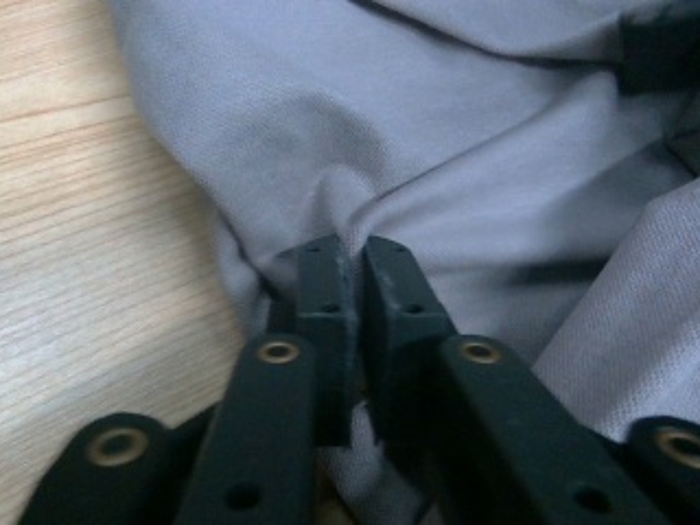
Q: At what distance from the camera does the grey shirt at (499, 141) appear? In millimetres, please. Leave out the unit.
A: 137
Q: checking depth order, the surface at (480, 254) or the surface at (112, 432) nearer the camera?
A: surface at (112, 432)
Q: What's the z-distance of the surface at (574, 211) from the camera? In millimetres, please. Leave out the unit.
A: 132
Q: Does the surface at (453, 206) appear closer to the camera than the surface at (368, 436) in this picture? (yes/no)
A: no
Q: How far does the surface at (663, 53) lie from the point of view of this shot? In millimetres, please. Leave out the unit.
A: 121
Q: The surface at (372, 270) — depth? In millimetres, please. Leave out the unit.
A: 91
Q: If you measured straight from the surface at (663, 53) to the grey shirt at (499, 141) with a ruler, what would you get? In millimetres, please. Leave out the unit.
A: 41
